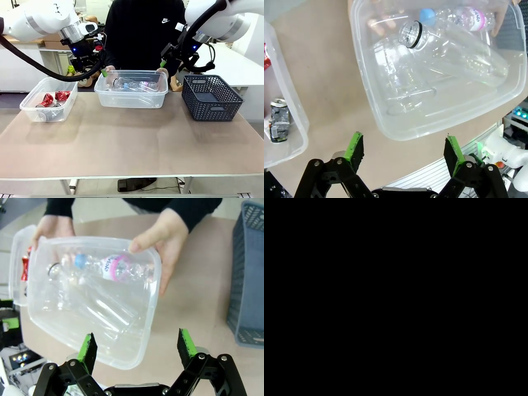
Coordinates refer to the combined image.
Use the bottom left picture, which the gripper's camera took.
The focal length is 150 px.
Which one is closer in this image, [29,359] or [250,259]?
[250,259]

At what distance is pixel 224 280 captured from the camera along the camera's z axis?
1.118 feet

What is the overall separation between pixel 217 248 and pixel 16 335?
2.034 metres

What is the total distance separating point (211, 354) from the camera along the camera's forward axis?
1.190ft

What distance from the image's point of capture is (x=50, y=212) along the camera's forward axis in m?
0.290

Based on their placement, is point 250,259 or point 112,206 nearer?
point 250,259

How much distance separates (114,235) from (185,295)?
282 mm

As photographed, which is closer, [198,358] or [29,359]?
[198,358]

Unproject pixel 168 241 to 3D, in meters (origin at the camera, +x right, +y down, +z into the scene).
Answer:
(0.055, -0.089, 0.210)

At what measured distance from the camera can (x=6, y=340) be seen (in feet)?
4.069

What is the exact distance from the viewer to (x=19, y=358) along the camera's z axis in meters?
1.803

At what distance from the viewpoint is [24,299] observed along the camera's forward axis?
63.3cm

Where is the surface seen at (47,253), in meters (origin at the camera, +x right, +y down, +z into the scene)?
(-0.213, -0.117, 0.323)

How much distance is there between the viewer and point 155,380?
0.425 meters

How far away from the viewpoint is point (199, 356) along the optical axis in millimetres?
94

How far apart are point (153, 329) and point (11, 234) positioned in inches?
144.75

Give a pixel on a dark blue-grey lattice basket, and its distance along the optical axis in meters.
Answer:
[250, 272], 0.309 meters

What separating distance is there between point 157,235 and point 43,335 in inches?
25.75
